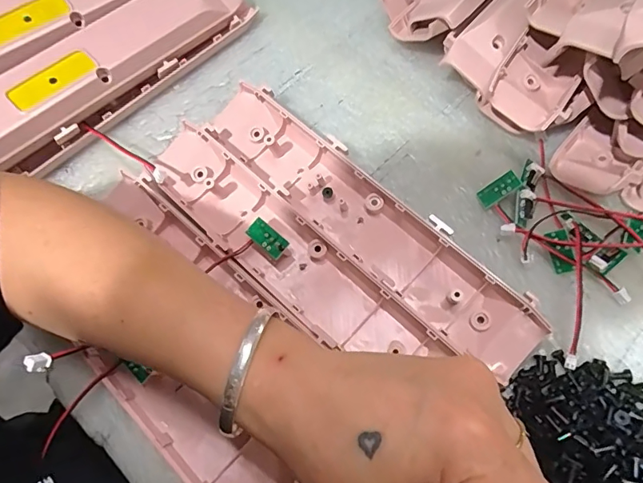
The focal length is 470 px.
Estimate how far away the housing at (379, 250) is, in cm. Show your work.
Edge pixels: (218, 113), (531, 353)
Actual size ≈ 27.4 cm
Size in the image = sqrt((531 - 218)^2 + (353 - 113)^2) = 394 px
Depth = focal length * actual size / size in the image = 470 * 27.4 / 394 = 32.7 cm
